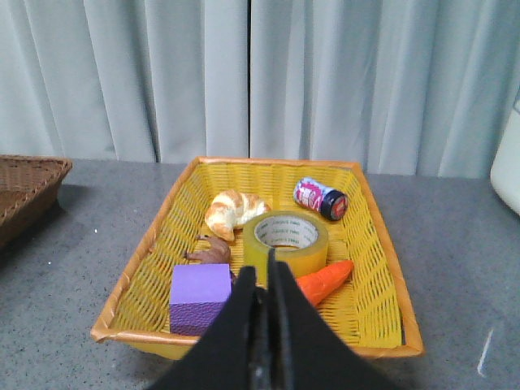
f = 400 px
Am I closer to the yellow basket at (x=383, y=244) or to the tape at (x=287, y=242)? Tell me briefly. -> Should be the yellow basket.
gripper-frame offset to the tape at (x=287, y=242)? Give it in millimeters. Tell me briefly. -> Shift 36 millimeters right, 201 millimeters down and 400 millimeters forward.
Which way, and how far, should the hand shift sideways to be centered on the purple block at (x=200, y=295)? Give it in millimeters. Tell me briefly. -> Probably 60 millimeters left.
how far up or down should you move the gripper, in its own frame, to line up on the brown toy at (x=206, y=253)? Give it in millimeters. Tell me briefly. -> The gripper should go 185 millimeters down.
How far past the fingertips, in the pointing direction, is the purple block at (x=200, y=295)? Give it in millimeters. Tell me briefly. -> The purple block at (x=200, y=295): 227 millimeters.
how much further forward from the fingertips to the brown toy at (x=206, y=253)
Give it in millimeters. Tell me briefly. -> I'd say 343 millimeters.
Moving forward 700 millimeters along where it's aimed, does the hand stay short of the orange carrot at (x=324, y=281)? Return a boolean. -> false
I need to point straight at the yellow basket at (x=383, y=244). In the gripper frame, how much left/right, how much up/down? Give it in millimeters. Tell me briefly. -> Shift 143 millimeters right and 160 millimeters down.
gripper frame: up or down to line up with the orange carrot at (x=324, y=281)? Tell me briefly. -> Go down.
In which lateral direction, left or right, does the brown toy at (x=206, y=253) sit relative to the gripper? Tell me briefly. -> Confirmed: left.
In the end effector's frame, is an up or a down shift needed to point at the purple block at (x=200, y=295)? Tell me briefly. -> Shift down.
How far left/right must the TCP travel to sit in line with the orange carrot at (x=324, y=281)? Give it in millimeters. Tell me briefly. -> About 72 millimeters right.
